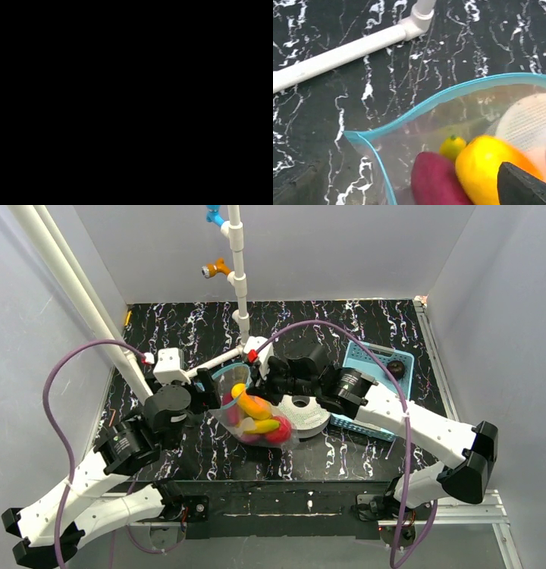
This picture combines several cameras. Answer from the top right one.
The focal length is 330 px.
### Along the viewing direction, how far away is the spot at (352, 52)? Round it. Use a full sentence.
The camera is separated from the spot at (352, 52) by 48 cm.

